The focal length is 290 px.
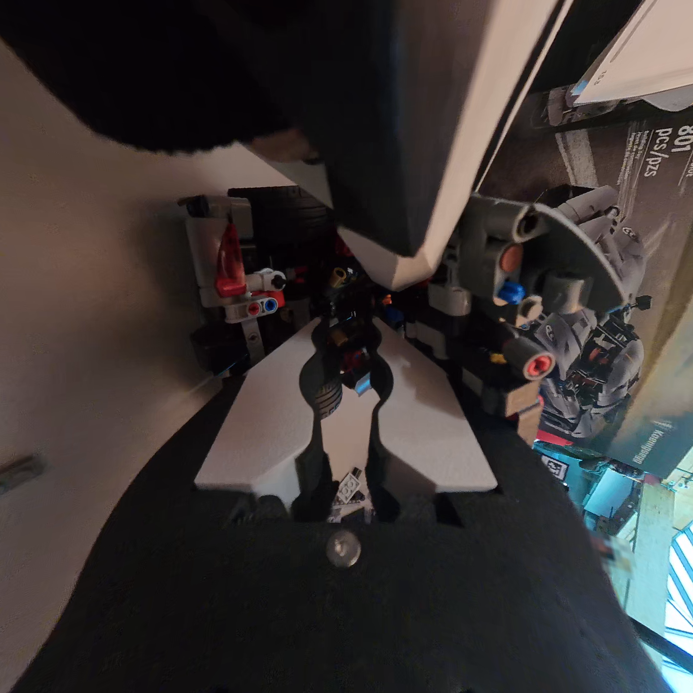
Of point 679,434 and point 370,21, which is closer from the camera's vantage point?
point 370,21

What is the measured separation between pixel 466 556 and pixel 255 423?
0.179 feet

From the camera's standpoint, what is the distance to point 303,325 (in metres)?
0.148

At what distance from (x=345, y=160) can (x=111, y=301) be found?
0.423 ft

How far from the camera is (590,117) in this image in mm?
248

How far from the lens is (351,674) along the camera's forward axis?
0.122 ft

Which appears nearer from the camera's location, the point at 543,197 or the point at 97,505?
the point at 97,505

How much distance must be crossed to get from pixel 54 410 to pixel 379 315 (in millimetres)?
144

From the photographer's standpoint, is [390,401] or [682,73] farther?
[682,73]

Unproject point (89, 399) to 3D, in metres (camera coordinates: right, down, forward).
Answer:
(-0.107, 0.022, 0.121)

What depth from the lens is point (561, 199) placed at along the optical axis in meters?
0.283

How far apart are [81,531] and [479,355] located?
0.606 ft

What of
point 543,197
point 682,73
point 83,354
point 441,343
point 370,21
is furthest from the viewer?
point 543,197

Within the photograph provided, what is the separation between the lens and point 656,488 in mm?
4552

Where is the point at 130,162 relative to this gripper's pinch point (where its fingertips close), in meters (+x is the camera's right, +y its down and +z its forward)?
(-0.083, -0.055, -0.041)

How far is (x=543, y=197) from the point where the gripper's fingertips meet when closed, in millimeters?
275

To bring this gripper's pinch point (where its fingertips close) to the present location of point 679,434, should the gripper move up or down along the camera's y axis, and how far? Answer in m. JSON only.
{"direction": "down", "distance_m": 0.113}

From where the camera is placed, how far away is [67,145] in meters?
0.098

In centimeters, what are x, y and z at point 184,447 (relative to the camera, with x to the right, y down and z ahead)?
(-3.9, 2.4, 7.1)

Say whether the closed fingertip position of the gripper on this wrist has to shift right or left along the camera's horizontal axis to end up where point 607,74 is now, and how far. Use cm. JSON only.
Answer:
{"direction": "right", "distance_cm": 11.2}

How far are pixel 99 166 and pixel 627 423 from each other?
1.712ft

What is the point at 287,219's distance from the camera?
12.3cm

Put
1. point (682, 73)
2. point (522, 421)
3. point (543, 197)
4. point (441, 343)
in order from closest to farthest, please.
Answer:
1. point (522, 421)
2. point (441, 343)
3. point (682, 73)
4. point (543, 197)

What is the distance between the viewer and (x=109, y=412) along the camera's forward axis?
0.420 feet

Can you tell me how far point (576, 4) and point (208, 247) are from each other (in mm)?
690

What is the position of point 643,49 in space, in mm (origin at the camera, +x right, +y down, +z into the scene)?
(123, -123, 121)

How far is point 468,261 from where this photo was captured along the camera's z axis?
0.234 ft
